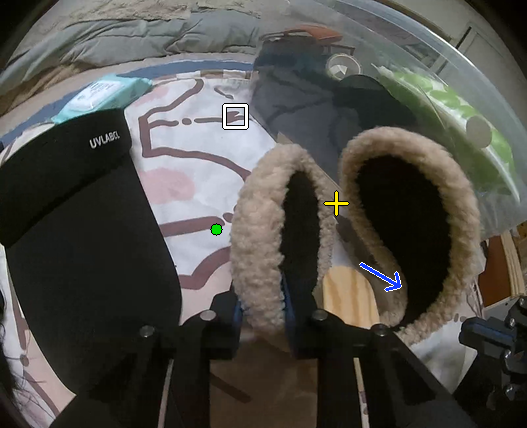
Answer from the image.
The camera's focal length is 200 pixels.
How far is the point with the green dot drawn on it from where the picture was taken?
approx. 16.1 cm
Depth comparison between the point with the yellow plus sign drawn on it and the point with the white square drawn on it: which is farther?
the point with the white square drawn on it
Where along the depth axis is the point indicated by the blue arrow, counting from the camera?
approx. 12.0 cm
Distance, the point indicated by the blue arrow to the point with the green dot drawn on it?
approx. 15.1 cm
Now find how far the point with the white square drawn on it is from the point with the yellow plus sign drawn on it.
approx. 17.2 cm
